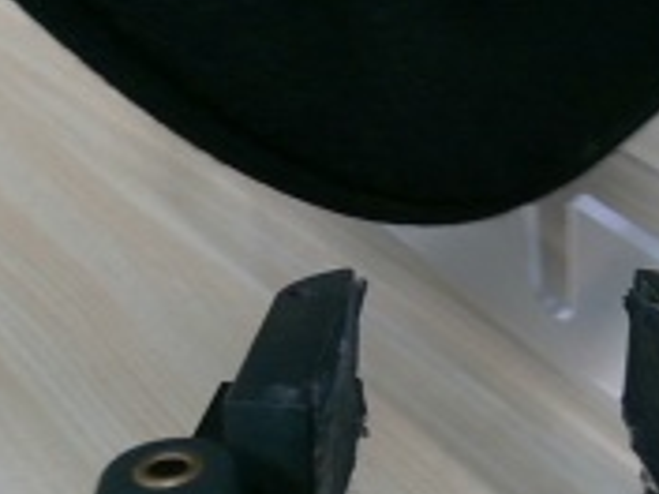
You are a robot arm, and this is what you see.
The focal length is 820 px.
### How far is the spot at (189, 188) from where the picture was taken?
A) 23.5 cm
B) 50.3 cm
A

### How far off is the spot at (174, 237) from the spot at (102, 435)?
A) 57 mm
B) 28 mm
A

